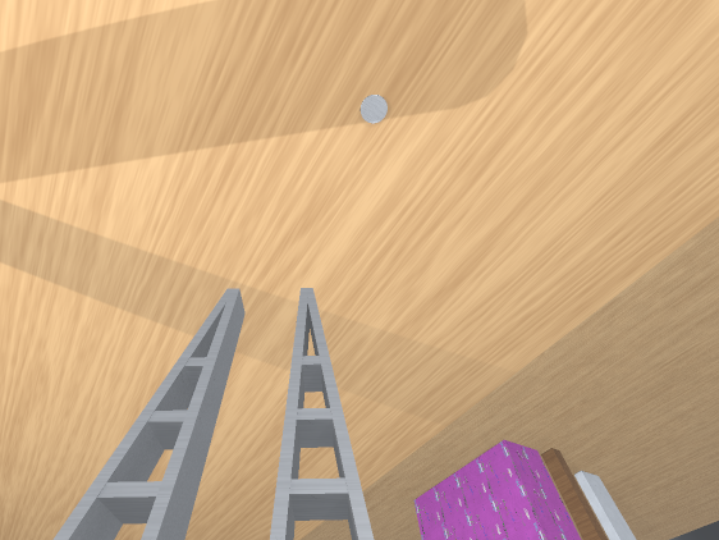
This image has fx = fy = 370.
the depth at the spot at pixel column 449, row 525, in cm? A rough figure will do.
221 centimeters
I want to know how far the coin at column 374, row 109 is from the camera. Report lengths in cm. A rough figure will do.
35 centimeters
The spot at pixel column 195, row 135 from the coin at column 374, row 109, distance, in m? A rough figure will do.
0.17 meters
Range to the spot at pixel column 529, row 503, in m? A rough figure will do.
1.88 meters
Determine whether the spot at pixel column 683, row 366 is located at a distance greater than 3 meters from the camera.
nope
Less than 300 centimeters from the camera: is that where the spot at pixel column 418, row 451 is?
yep
